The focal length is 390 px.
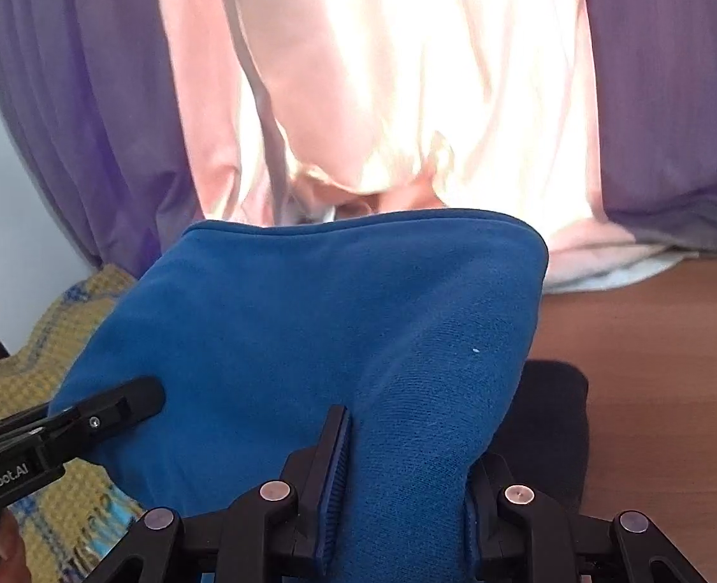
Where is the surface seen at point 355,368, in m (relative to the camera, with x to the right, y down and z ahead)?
(-0.001, 0.027, 0.134)

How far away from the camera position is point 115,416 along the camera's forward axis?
0.474ft

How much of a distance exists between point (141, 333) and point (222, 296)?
0.048 metres

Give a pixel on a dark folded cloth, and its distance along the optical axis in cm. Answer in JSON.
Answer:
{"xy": [550, 402], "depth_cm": 20.4}

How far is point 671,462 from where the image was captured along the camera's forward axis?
7.33 inches

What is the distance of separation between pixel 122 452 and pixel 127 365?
0.042m

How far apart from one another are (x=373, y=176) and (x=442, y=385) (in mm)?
318

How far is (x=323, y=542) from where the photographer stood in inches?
2.67

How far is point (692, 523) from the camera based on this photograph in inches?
5.68

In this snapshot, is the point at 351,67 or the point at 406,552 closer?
the point at 406,552

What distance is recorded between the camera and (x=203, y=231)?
0.719 ft

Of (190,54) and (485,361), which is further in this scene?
(190,54)

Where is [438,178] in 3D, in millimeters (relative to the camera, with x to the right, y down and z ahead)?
(80, -115, 381)

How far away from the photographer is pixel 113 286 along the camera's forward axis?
0.589 meters

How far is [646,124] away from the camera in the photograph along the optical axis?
10.75 inches

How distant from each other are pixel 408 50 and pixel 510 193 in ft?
0.580

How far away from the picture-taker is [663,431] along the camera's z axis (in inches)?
8.15

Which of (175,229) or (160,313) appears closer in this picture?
(160,313)
